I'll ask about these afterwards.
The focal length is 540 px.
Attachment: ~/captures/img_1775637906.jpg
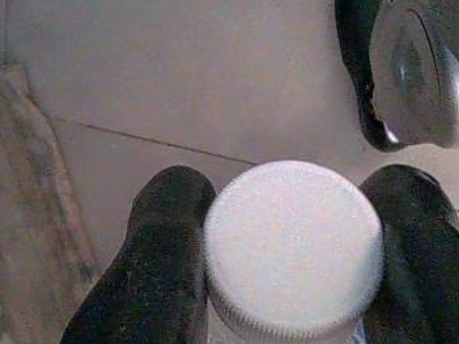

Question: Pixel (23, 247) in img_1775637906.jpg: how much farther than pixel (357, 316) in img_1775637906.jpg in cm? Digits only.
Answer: 62.0

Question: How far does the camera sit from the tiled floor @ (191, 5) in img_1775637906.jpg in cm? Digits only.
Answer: 56.2

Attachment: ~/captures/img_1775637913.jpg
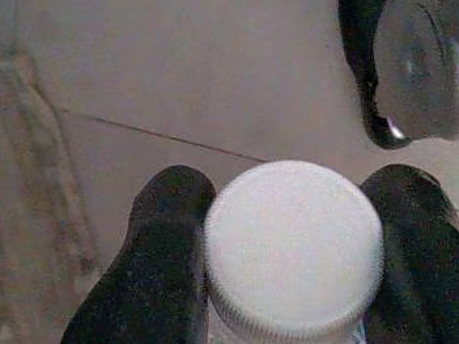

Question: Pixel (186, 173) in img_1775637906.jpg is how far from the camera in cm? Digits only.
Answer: 9.6

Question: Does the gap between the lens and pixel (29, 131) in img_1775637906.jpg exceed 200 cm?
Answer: no

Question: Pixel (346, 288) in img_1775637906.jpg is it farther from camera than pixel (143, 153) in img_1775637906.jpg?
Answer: no

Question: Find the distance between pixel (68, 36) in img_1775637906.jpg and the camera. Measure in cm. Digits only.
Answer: 59.4

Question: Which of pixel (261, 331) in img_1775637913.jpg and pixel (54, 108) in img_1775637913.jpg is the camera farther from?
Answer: pixel (54, 108) in img_1775637913.jpg

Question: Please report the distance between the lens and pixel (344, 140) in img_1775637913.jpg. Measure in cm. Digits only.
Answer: 59.2

